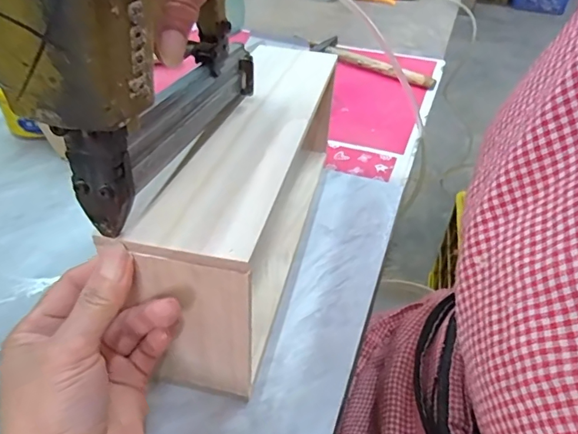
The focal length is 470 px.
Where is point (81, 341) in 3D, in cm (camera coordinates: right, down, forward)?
(-10.1, 6.0, 23.1)

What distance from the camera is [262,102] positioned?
40.1 centimetres

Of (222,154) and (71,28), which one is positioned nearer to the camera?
(71,28)

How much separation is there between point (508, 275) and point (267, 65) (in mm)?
370

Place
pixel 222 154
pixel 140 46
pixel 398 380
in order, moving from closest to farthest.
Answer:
pixel 140 46, pixel 222 154, pixel 398 380

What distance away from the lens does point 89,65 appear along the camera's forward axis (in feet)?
0.590

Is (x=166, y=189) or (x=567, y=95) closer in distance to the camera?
(x=567, y=95)

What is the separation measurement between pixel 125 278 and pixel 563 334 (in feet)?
0.672

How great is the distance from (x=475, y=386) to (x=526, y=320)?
0.127ft

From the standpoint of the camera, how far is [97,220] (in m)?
0.247

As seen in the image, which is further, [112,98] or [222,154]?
[222,154]

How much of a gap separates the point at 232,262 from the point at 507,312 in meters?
0.135

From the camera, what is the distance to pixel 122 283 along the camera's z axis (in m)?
0.252

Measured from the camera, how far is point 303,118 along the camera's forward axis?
0.382m

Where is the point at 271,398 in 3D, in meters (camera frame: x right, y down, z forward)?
(-0.012, 0.123, 0.319)

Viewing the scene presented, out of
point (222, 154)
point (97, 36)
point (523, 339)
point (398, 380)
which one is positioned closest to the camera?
point (523, 339)

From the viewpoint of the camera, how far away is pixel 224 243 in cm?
25.5

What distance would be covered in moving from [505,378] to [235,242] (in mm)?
148

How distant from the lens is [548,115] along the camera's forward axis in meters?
0.180

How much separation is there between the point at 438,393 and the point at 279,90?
0.915ft

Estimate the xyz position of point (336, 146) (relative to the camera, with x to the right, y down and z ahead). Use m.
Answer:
(0.063, -0.093, 0.618)

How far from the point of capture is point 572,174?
0.168m

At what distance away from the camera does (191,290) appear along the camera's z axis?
265 millimetres
